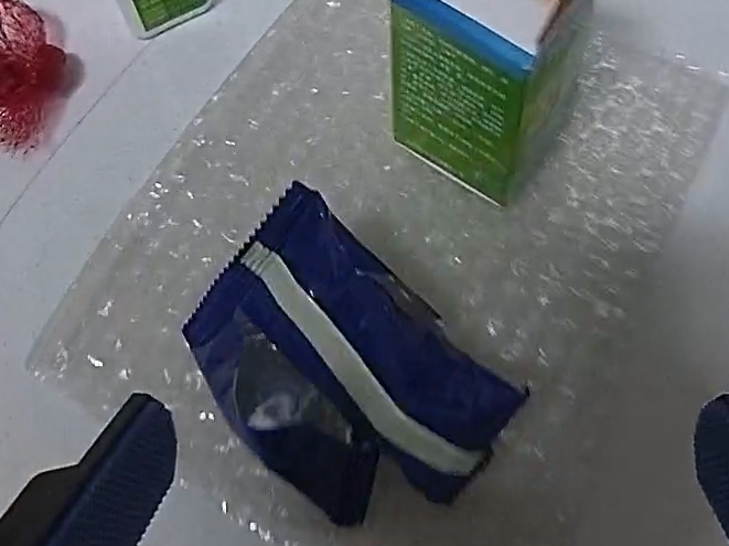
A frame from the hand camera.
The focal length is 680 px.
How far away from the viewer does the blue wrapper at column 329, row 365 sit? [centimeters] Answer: 17.6 cm
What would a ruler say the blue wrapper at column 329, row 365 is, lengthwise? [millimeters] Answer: 90 mm
